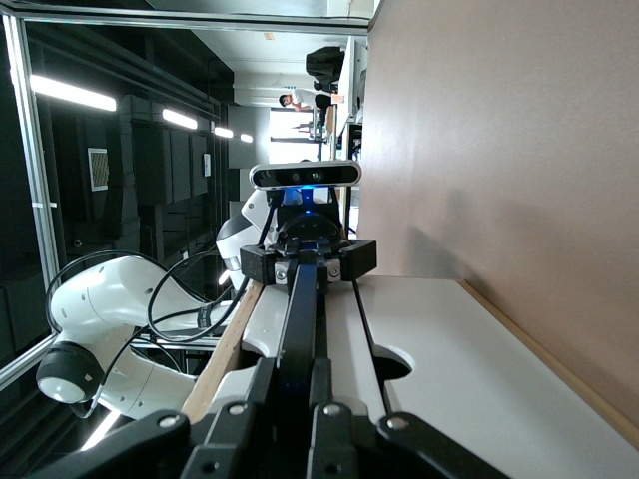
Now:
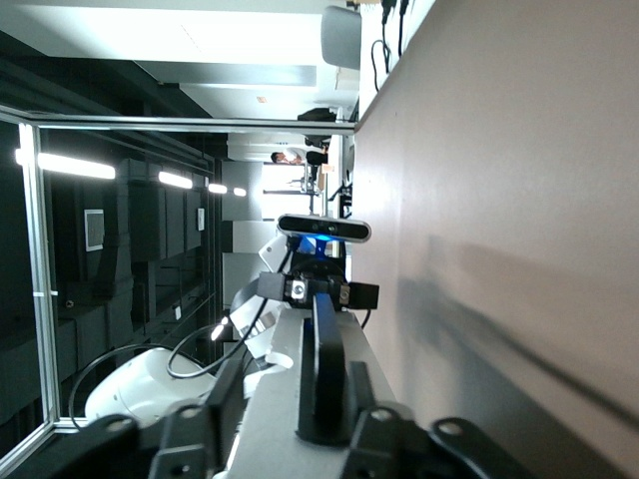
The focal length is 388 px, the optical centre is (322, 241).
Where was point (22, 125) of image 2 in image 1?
[6, 17]
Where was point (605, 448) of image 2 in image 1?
out of view
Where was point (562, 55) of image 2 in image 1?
out of view
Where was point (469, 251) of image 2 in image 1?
[517, 19]
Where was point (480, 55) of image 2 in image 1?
out of view
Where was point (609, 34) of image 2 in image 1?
out of view
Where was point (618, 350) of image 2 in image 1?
out of view
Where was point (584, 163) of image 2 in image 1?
out of view
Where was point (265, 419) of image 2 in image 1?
moved
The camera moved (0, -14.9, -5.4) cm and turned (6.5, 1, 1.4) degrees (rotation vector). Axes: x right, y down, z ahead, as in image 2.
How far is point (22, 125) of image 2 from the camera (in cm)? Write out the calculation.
In image 1: (6, 17)
Lens distortion: small
Corrected for the turn = (6, 17) rotated by (-6.5, -1, -1.4) degrees = (8, 77)
Disparity in y = 77 − 125 = -48 px
Pixels from centre = 77 − 241 = -164 px
Depth = (focal length × move down − pixels from centre × move ahead) / disparity = (388 × (-14.9) − (-164) × (-5.4)) / (-48) = (-5781.2 − 885.6) / (-48) = -6666.8 / (-48) = 138.9 cm
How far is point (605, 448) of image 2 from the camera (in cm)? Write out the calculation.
In image 1: out of view, so can't triangulate
Depth ≈ 19.2 cm
